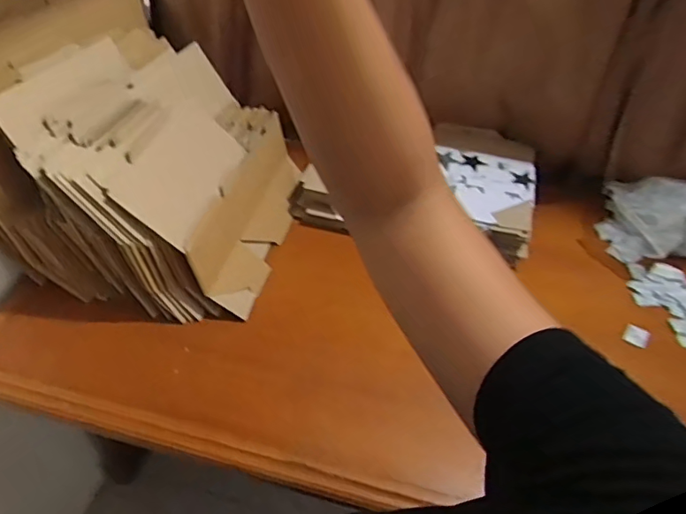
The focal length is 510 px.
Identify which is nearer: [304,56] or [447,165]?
[304,56]

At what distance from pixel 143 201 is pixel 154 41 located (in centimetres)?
43.7

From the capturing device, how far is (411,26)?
1065 mm

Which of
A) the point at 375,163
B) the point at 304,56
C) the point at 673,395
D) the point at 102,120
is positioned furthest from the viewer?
the point at 673,395

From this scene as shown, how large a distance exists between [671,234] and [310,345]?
27.66 inches

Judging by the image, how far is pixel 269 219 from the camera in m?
0.988

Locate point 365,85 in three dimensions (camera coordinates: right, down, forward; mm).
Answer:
(11, -85, 254)

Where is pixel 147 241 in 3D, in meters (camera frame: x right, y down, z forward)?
(-0.291, -0.023, 0.744)

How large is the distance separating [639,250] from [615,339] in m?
0.249

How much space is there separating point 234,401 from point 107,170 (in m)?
0.387

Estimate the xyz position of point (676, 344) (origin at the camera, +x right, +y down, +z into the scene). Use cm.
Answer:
(55.9, 14.8, 90.3)

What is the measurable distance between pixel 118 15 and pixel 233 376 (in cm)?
73.2

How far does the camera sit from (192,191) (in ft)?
2.666

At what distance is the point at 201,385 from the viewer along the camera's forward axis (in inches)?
30.44

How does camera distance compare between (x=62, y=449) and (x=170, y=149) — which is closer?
(x=170, y=149)

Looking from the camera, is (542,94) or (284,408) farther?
(542,94)

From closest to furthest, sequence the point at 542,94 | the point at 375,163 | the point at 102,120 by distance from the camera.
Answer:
the point at 375,163, the point at 102,120, the point at 542,94

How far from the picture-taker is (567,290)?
3.144 ft

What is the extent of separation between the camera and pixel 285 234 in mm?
997

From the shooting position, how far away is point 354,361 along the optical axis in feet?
2.568

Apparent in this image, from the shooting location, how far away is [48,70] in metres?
0.742

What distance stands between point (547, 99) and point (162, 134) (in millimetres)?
803

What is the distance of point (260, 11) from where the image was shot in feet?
0.771
